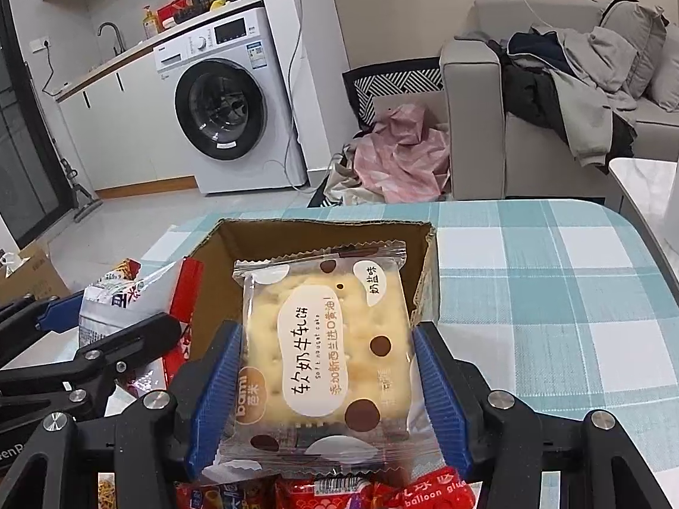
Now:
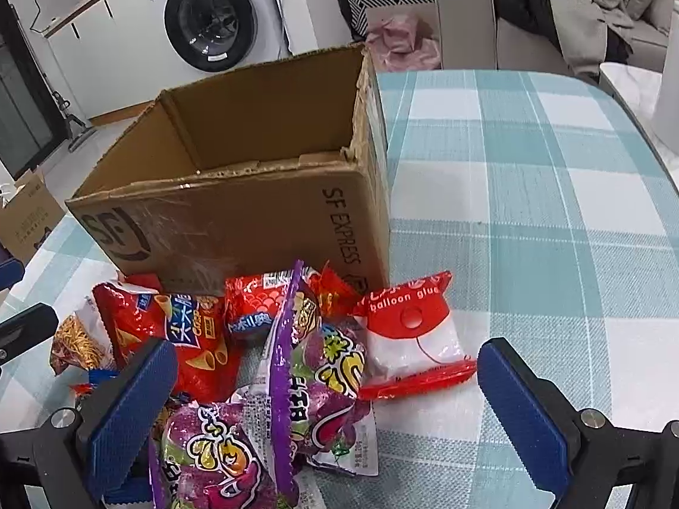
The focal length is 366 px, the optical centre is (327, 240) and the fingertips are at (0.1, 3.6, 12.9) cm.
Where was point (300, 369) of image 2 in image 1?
out of view
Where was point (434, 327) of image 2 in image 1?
out of view
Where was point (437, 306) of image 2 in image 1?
[465, 498]
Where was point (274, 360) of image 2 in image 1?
out of view
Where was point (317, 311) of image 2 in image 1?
out of view
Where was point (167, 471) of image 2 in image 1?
out of view
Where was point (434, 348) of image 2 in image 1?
out of view
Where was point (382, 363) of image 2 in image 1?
out of view
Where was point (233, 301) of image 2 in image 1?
[284, 503]
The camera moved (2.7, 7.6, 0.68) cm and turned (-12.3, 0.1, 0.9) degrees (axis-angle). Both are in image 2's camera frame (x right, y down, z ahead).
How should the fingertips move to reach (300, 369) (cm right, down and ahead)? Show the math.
Match in image 1: out of view, so can't triangulate
Estimated depth ~ 14.1 cm
Right of the camera ~ -1.1 cm
Down from the camera ~ 5.2 cm
From the fingertips = (right, down, depth) - fingertips = (-1.1, 5.2, 14.1) - (0.1, 3.6, 12.9) = (-1.2, 1.6, 1.2) cm
If I closed now, would that point be between the fingertips? maybe
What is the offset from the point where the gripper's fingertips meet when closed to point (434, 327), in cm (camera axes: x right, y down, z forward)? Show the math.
Match in image 1: out of view, so can't triangulate
Estimated depth ~ 17.5 cm
Right of the camera ~ 5.4 cm
Down from the camera ~ 4.4 cm
From the fingertips = (right, down, depth) - fingertips = (5.4, 4.4, 17.5) - (0.1, 3.6, 12.9) = (5.3, 0.8, 4.6) cm
If I closed now, would that point be between the fingertips? no
